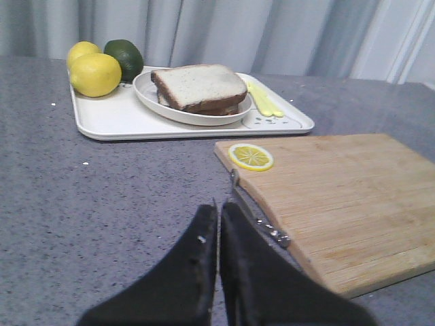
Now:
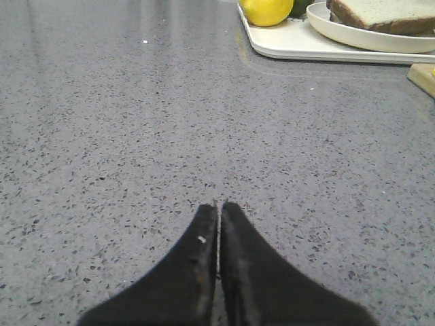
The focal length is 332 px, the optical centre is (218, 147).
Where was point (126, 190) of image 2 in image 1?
out of view
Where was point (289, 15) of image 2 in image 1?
[121, 82]
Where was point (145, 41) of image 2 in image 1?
out of view
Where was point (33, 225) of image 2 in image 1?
out of view
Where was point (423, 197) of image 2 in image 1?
hidden
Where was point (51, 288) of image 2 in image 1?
out of view
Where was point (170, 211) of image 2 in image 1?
out of view
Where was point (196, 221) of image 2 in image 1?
on the gripper
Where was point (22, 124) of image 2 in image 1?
out of view
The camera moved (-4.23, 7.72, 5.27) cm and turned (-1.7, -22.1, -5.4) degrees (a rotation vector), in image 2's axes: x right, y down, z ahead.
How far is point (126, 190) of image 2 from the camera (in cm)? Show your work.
Same point in image 1: out of view, so can't triangulate
Depth ≈ 19.3 cm
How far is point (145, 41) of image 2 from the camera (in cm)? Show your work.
Same point in image 1: out of view, so can't triangulate
Depth ≈ 42.0 cm
